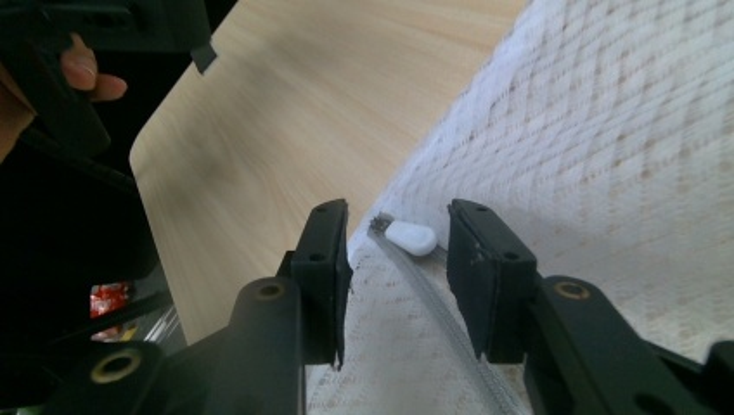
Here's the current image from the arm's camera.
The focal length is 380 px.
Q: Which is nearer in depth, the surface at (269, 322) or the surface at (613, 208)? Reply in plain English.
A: It looks like the surface at (269, 322) is nearer.
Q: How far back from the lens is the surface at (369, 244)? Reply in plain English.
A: 14.4 cm or so.
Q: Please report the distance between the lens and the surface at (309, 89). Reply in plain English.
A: Close to 21.0 cm.
